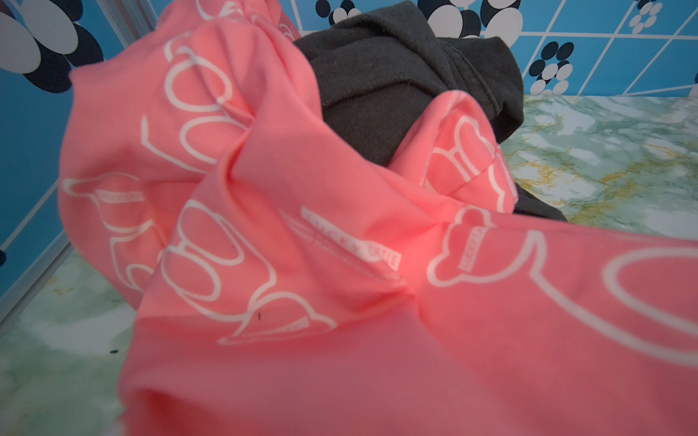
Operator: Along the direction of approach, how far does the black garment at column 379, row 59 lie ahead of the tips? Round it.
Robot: 6 centimeters.
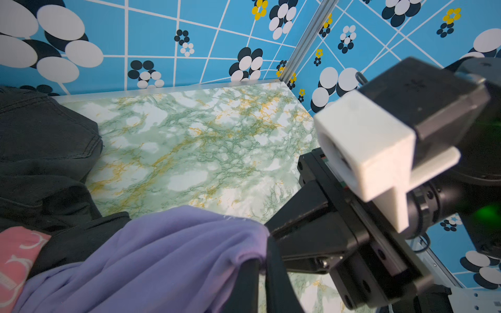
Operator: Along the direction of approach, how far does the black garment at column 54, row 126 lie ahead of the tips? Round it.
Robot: 21 centimeters.
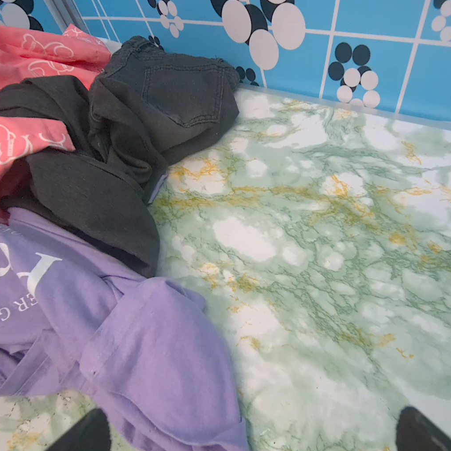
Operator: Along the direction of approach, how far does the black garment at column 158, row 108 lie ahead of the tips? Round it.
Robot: 36 centimeters.
